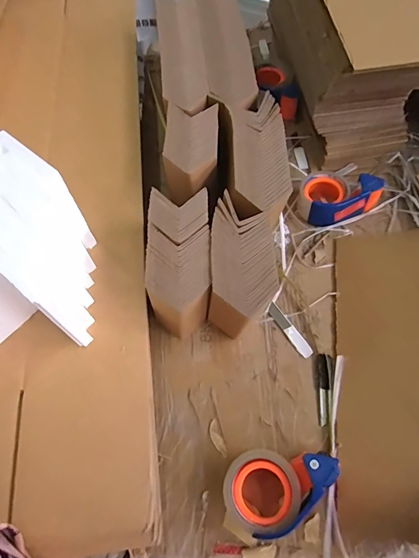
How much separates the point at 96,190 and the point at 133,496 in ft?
1.603

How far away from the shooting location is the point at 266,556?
515mm

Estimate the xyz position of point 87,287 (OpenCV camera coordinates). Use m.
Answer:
(-0.188, 0.013, 0.584)

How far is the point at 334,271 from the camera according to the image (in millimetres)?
659

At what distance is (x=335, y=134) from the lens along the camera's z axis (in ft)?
2.383

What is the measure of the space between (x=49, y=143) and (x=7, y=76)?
22.2 centimetres

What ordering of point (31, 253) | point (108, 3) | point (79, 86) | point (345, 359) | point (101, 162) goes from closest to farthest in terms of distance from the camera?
point (31, 253), point (345, 359), point (101, 162), point (79, 86), point (108, 3)

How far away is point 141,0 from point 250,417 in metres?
1.617

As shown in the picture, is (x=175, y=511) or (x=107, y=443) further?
(x=175, y=511)

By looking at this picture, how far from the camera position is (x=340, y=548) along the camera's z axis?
0.502 m

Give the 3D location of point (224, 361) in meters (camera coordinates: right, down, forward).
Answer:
(0.024, 0.134, 0.616)

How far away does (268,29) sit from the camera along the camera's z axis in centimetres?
98.7

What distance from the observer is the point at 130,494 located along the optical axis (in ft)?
1.511

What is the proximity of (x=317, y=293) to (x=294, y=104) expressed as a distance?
421mm

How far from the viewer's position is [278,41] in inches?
36.64

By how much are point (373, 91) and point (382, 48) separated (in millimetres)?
91

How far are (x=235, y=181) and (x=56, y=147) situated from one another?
392mm

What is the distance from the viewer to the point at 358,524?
50.1cm

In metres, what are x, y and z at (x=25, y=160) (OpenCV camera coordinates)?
(-0.236, -0.153, 0.488)

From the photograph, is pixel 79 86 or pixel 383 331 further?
pixel 79 86

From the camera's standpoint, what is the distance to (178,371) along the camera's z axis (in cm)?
61.1

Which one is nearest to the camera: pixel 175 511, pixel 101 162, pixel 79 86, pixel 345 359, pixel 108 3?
pixel 175 511

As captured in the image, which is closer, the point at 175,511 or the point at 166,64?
the point at 175,511
